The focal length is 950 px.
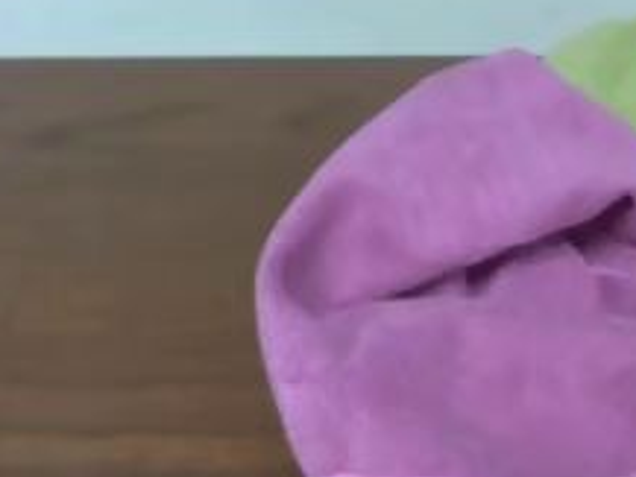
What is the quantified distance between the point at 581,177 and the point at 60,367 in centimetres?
21.0

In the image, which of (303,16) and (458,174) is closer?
(458,174)

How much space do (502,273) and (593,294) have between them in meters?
0.04

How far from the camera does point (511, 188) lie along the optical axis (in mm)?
351

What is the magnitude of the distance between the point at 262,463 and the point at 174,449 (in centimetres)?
3.2

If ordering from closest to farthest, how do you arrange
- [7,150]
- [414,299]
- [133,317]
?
[414,299], [133,317], [7,150]

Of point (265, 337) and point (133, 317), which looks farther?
point (133, 317)

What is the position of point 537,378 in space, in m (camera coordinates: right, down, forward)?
(0.077, 0.049, 0.321)

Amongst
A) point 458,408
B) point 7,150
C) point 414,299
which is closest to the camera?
point 458,408

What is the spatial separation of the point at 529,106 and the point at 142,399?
0.615 ft

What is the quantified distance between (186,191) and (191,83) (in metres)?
0.13

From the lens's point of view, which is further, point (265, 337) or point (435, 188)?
point (435, 188)

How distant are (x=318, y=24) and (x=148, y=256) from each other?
25.3cm

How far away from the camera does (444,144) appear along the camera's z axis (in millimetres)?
369

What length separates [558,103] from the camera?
382mm

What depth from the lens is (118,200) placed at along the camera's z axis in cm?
48.1

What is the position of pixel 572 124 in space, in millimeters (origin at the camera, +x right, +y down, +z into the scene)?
(102, -46, 368)

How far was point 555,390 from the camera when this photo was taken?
12.61 inches

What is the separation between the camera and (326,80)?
58.8 centimetres

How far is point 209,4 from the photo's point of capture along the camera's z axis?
2.064ft

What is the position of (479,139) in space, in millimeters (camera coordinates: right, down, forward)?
(64, -39, 368)

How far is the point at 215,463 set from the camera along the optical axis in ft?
1.10

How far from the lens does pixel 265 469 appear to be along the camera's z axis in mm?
332
